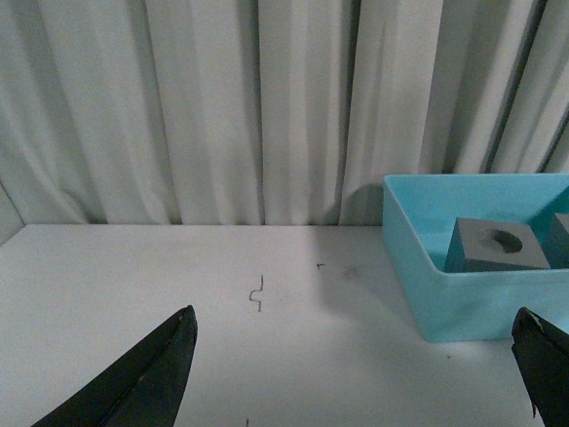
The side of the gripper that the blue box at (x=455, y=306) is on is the right.
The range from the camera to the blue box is 397 millimeters.
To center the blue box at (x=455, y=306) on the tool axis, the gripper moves 139 millimeters right and 197 millimeters down.
